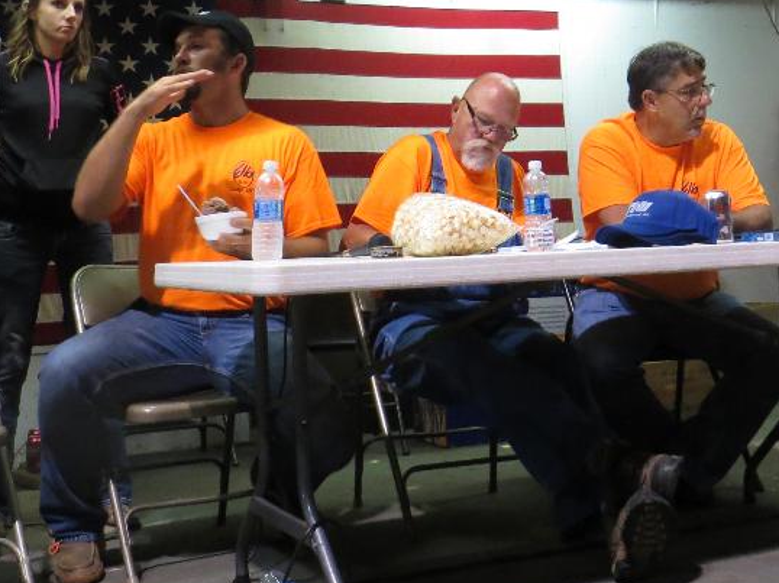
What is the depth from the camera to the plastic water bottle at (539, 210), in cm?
240.6
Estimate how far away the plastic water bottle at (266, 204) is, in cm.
219.9
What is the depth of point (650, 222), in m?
2.441
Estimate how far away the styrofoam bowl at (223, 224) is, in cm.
235.9
